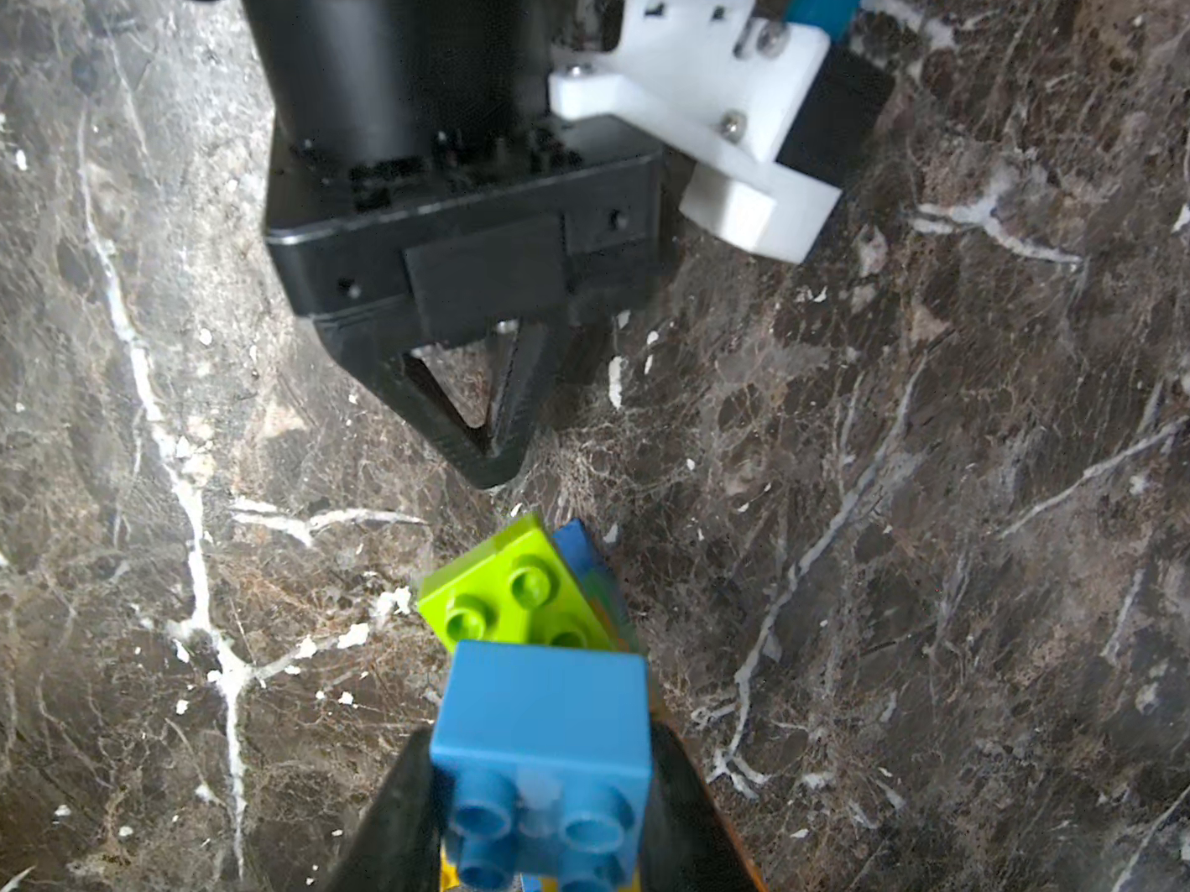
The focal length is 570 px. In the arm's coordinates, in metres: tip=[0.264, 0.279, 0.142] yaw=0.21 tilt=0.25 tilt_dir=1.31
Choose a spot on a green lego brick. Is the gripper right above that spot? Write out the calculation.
Green lego brick: pixel (521, 601)
Going straight down, the gripper lands at: (533, 753)
Offset right in the image ~ 0.000 m
Offset up in the image ~ 0.013 m
Image right, in the arm's axes = (cos(yaw), sin(yaw)) = (cos(0.21), sin(0.21)) = (0.978, 0.208)
Image up, in the arm's axes = (-sin(yaw), cos(yaw)) = (-0.208, 0.978)
Move = offset right * image right + offset up * image up = 0.000 * (0.978, 0.208) + 0.013 * (-0.208, 0.978) = (-0.003, 0.013) m
New position = tip + move = (0.264, 0.279) + (-0.003, 0.013) = (0.261, 0.292) m
Distance to move = sqrt((-0.003)**2 + 0.013**2) = 0.013 m
Lined up (within 0.02 m)? 0.013 < 0.02, so yes
